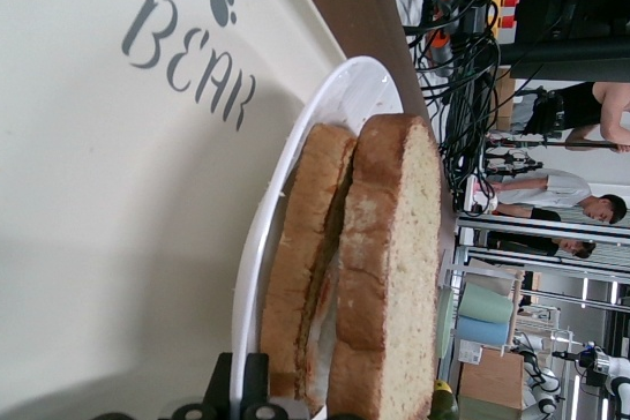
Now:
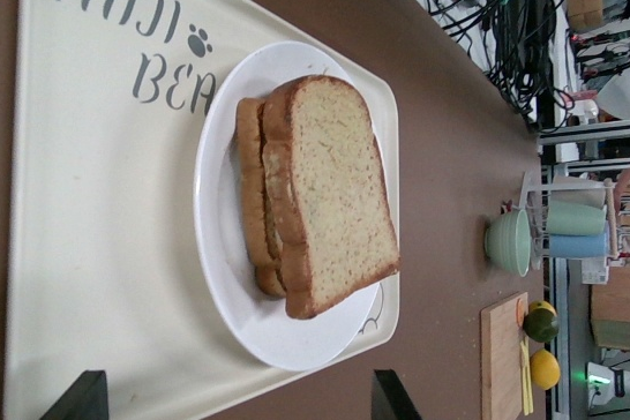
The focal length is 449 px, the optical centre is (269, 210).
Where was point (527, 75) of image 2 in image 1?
[462, 158]
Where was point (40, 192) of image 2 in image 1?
out of view
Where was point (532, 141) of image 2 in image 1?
[453, 220]
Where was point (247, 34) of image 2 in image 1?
[277, 16]
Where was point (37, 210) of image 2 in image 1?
out of view
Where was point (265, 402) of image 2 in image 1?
out of view
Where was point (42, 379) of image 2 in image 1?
out of view
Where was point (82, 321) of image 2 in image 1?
out of view
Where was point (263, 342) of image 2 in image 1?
out of view
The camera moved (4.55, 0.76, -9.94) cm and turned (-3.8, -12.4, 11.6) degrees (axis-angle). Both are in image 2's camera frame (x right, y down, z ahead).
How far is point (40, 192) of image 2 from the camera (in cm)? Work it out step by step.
Match in image 1: out of view, so can't triangulate
Depth ≈ 20.3 cm
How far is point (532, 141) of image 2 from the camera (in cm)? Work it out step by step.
Match in image 1: (453, 220)
Lens distortion: small
Corrected for the turn = (453, 220) rotated by (3.8, 12.4, -11.6) degrees = (575, 137)
Disparity in x = 575 - 532 = 43 px
Pixels from centre = 575 - 269 = 306 px
Depth = (focal length × move right - pixels from centre × move ahead) / disparity = (449 × 4.55 - 306 × (-9.94)) / 43 = (2042.95 - (-3041.64)) / 43 = 5084.59 / 43 = 118.2 cm
